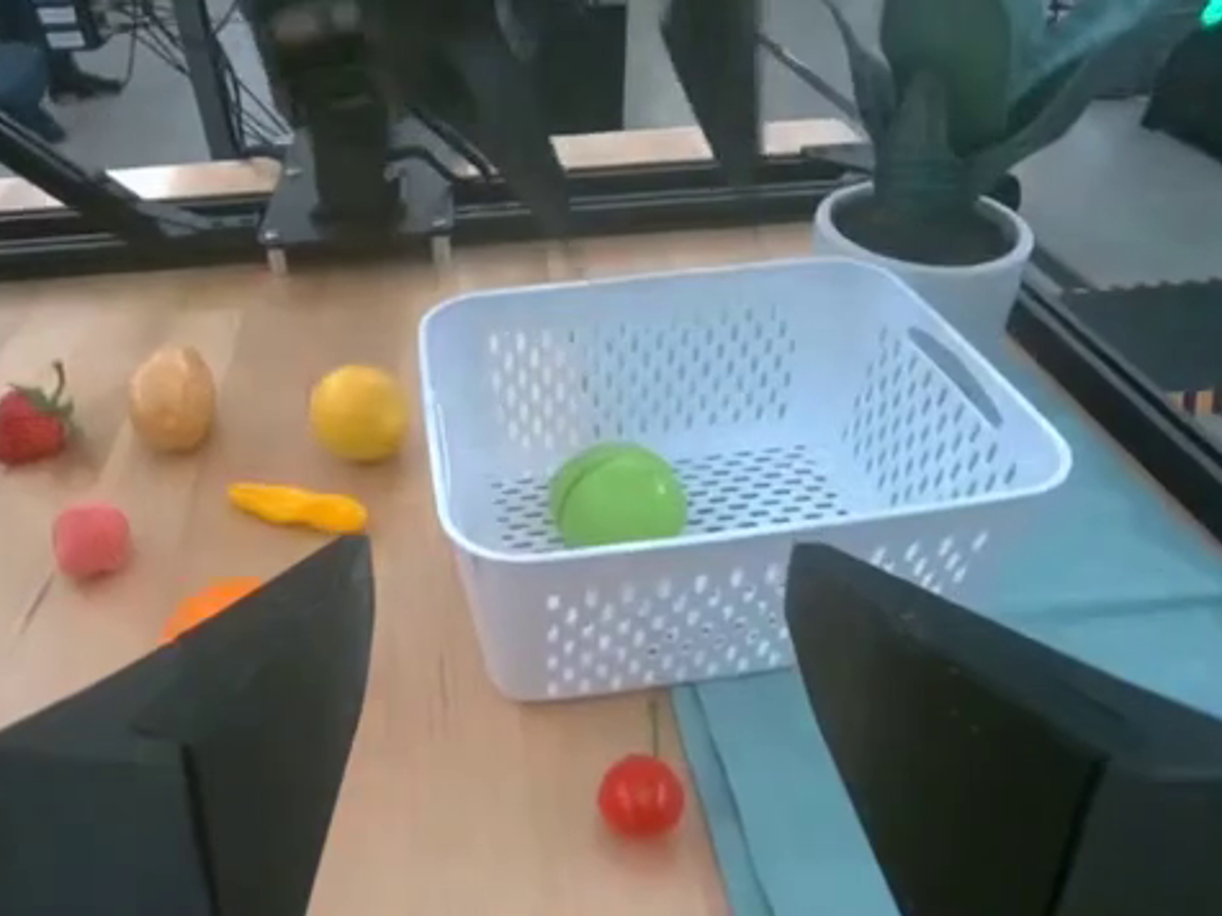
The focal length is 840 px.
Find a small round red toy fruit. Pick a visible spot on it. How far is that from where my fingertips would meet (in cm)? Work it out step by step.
Where the fingertips would meet: at (586, 597), depth ~ 10.9 cm
Small round red toy fruit: at (641, 788), depth ~ 24.9 cm
Ahead = object depth - fingertip depth = 24.9 - 10.9 = 14.0 cm
Right of the fingertips ~ 3.0 cm
Down from the fingertips ~ 8.1 cm
Straight-line distance = sqrt(ahead**2 + right**2 + down**2) = sqrt(14.0**2 + 3.0**2 + 8.1**2) = 16.5 cm
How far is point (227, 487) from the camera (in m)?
0.389
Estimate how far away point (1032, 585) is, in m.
0.319
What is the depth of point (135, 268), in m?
0.560
